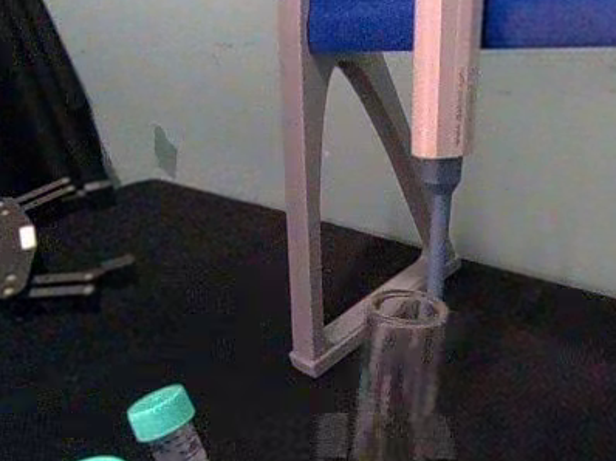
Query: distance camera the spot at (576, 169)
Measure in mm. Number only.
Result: 399
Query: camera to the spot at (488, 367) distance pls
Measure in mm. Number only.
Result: 379
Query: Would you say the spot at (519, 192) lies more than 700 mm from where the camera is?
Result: No.
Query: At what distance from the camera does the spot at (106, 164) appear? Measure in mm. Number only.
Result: 1053
